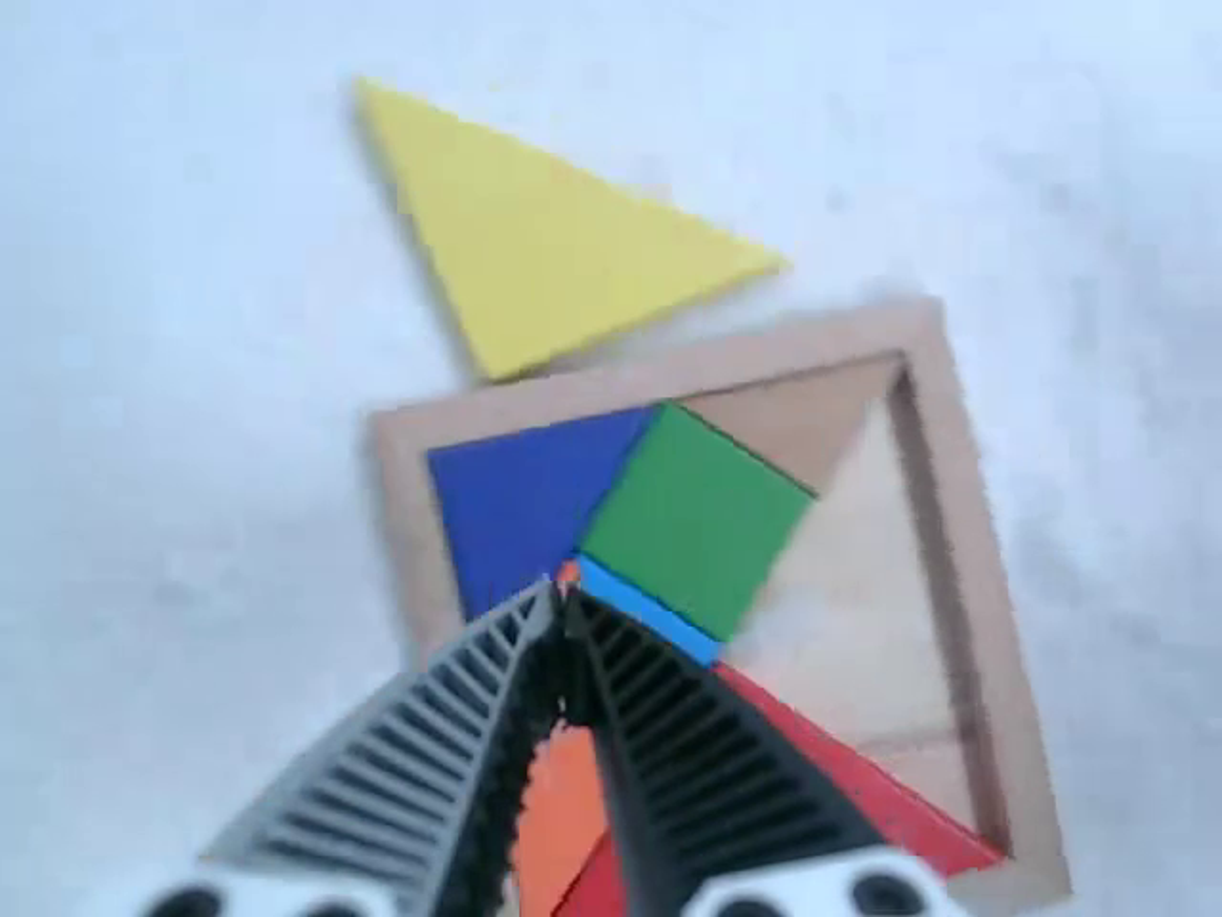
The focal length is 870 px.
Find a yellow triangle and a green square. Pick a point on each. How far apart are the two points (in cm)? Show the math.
Yellow triangle: pixel (541, 247), depth ≈ 17.0 cm
Green square: pixel (694, 509), depth ≈ 16.8 cm
Gap across the image ≈ 5.9 cm
Depth gap = 17.0 − 16.8 = 0.2 cm
Straight-line distance = √(gap across the image² + depth gap²) = √(5.9² + 0.2²) = 5.9 cm
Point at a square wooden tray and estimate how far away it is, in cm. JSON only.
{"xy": [970, 574], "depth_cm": 17.1}
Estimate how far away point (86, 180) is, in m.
0.18
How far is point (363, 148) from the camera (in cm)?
17.3
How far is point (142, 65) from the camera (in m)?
0.18
